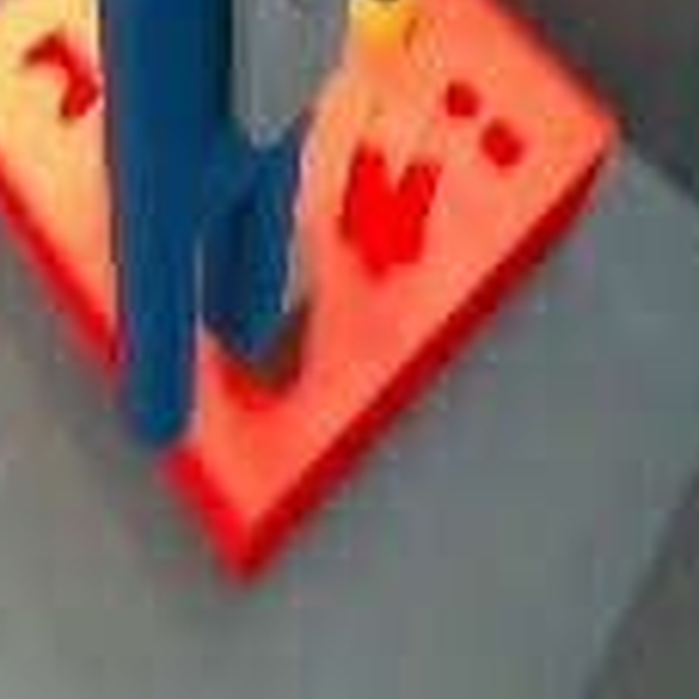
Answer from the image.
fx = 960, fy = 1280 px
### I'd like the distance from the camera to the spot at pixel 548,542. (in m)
Approximately 0.444 metres.

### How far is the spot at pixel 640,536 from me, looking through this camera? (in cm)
About 45.1 centimetres.

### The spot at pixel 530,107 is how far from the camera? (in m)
About 0.465 metres from the camera.

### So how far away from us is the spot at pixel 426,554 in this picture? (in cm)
Close to 43.2 centimetres.

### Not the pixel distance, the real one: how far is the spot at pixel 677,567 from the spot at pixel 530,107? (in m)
It comes to 0.164 metres.

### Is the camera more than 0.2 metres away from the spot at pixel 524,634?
Yes

